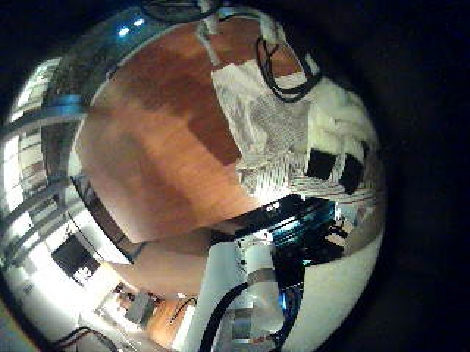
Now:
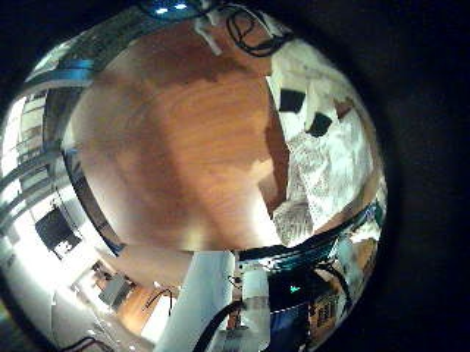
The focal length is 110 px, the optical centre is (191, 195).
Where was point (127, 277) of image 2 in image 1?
[150, 294]
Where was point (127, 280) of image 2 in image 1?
[151, 297]
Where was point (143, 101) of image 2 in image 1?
[126, 126]
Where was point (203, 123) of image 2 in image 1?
[164, 130]
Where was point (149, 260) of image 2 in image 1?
[168, 271]
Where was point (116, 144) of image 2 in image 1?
[115, 159]
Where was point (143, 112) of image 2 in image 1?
[127, 133]
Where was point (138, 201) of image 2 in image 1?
[137, 198]
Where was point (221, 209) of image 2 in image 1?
[193, 185]
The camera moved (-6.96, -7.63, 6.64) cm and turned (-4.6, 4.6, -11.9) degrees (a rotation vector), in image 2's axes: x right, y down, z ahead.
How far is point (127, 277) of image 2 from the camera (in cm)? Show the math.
Same point in image 1: (150, 294)
Lens distortion: too large to triangulate
Depth ≈ 372.2 cm
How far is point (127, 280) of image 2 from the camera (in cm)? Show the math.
Same point in image 1: (151, 297)
Lens distortion: too large to triangulate
Depth ≈ 355.8 cm
